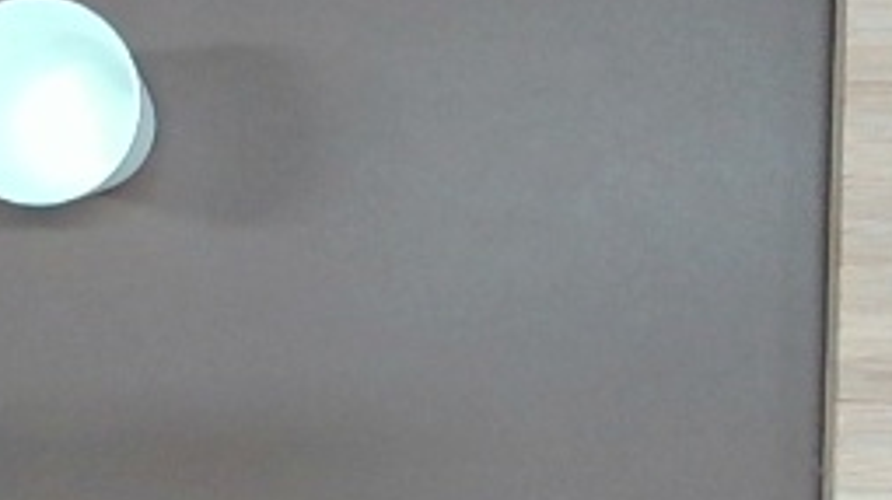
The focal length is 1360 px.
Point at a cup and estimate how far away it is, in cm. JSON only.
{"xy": [43, 106], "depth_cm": 55.1}
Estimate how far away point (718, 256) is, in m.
0.57
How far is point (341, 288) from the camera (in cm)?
57.9
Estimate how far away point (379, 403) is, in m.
0.58
